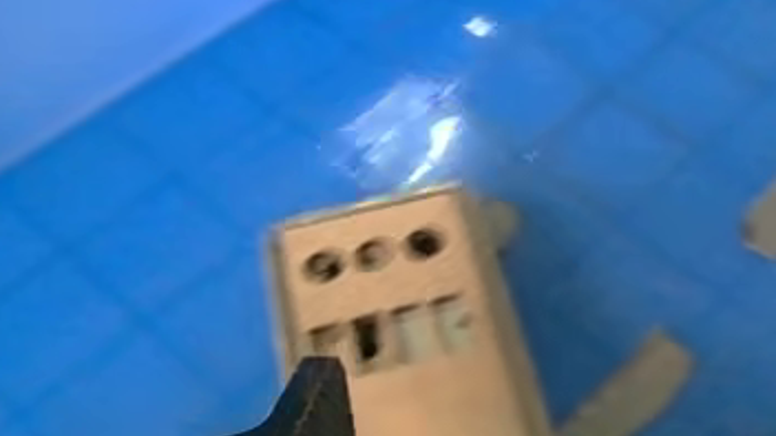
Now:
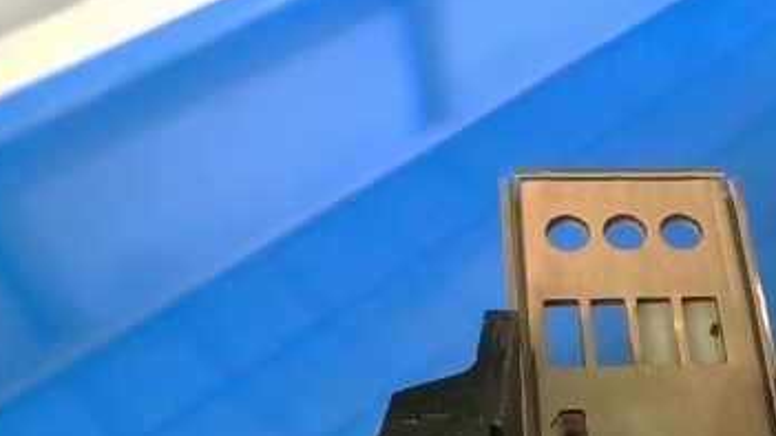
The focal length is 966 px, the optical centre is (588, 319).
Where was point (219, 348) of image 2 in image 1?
[48, 224]
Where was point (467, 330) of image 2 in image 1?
[319, 182]
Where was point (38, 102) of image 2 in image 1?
out of view
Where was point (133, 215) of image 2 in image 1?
out of view
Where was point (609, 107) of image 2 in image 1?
out of view
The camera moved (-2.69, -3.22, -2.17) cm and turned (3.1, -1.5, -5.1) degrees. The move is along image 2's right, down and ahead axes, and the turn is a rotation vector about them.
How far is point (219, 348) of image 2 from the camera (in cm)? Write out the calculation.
In image 1: (48, 224)
Lens distortion: small
Without the rotation = (48, 224) rotated by (-3.1, 1.5, 5.1) degrees = (91, 232)
Disparity in x = 91 − 219 = -128 px
Pixels from centre = 91 − 588 = -497 px
Depth = (focal length × move right − pixels from centre × move ahead) ÷ disparity = (966 × (-2.69) − (-497) × (-2.17)) ÷ (-128) = (-2598.54 − 1078.49) ÷ (-128) = -3677.03 ÷ (-128) = 28.7 cm
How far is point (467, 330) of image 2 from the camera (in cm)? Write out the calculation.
In image 1: (319, 182)
Lens distortion: small
Without the rotation = (319, 182) rotated by (-3.1, 1.5, 5.1) degrees = (358, 214)
Disparity in y = 214 − 330 = -116 px
Pixels from centre = 214 − 319 = -105 px
Depth = (focal length × move down − pixels from centre × move ahead) ÷ disparity = (966 × (-3.22) − (-105) × (-2.17)) ÷ (-116) = (-3110.52 − 227.85) ÷ (-116) = -3338.37 ÷ (-116) = 28.8 cm
